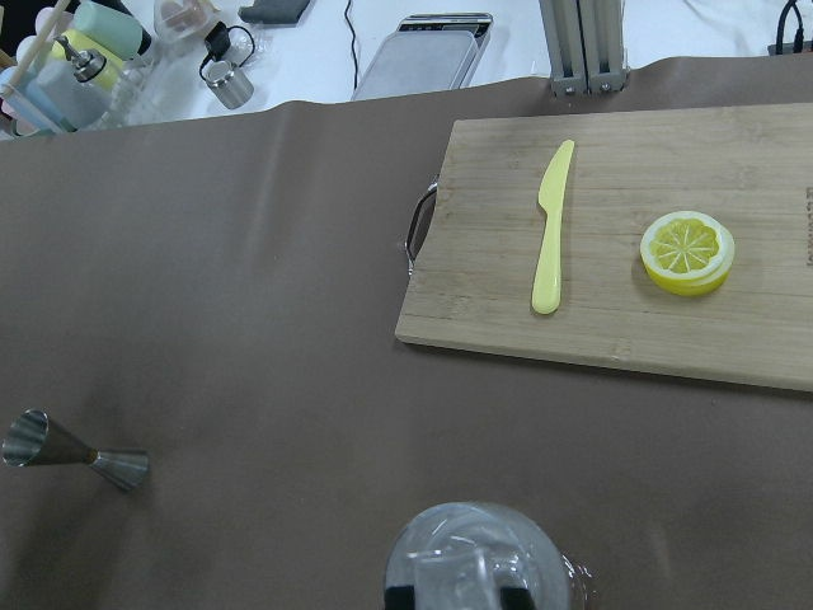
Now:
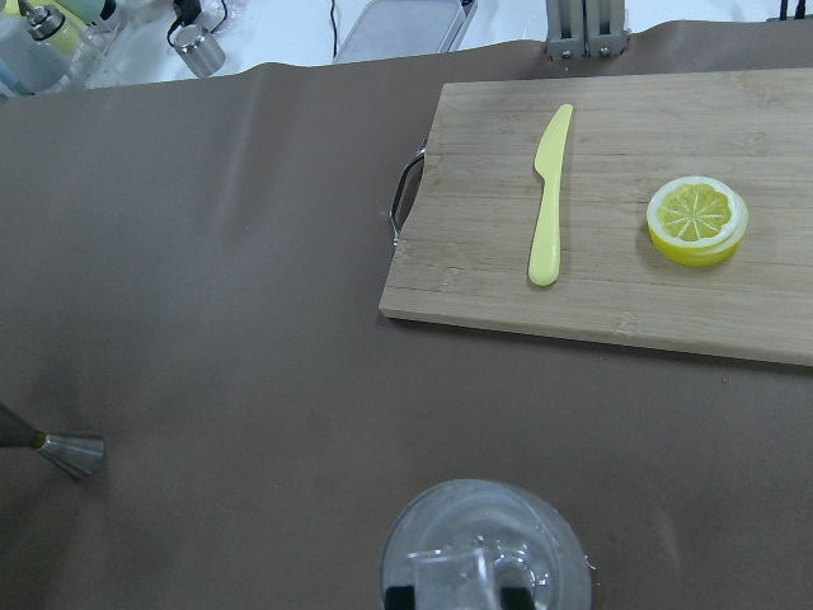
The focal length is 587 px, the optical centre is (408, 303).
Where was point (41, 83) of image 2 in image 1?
[84, 119]
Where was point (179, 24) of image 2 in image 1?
[210, 59]
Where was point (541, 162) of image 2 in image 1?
[544, 196]
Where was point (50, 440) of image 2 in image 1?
[100, 456]
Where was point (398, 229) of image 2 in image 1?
[412, 259]
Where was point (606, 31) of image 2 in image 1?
[606, 69]
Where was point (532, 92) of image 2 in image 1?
[537, 128]
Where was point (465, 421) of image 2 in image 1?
[474, 440]
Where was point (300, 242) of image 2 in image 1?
[323, 271]
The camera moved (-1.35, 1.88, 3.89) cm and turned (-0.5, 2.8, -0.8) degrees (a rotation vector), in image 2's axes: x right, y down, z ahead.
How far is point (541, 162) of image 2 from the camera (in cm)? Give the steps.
Match in image 1: (544, 196)
Lens distortion: small
Corrected for the turn = (544, 196) rotated by (0.5, -2.8, 0.8) degrees = (516, 194)
Parallax in y = 194 - 162 = 32 px
Pixels from centre = 194 - 303 = -109 px
Depth = (focal length * move down - pixels from centre * move ahead) / parallax = (587 * 1.88 - (-109) * 3.89) / 32 = (1103.56 - (-424.01)) / 32 = 1527.57 / 32 = 47.7 cm
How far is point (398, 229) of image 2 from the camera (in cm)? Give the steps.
Match in image 1: (412, 259)
Lens distortion: small
Corrected for the turn = (412, 259) rotated by (0.5, -2.8, 0.8) degrees = (384, 254)
Parallax in y = 254 - 229 = 25 px
Pixels from centre = 254 - 303 = -49 px
Depth = (focal length * move down - pixels from centre * move ahead) / parallax = (587 * 1.88 - (-49) * 3.89) / 25 = (1103.56 - (-190.61)) / 25 = 1294.17 / 25 = 51.8 cm
